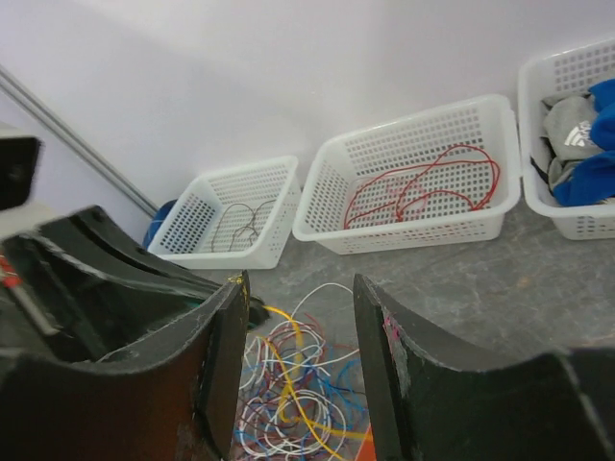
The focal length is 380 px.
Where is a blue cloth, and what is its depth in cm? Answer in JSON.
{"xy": [590, 184], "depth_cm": 46.2}
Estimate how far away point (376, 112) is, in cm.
74.6
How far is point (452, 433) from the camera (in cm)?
5.7
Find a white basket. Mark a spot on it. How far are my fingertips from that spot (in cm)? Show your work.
Where the fingertips would meet: at (300, 283), depth ≈ 14.9 cm
White basket: at (481, 122), depth ≈ 63.7 cm
Ahead = object depth − fingertip depth = 63.7 − 14.9 = 48.8 cm
Right of the fingertips ≈ 30.3 cm
Down from the fingertips ≈ -20.7 cm
Distance = √(ahead² + right² + down²) = √(48.8² + 30.3² + (-20.7)²) = 61.1 cm
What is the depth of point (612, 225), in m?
0.444
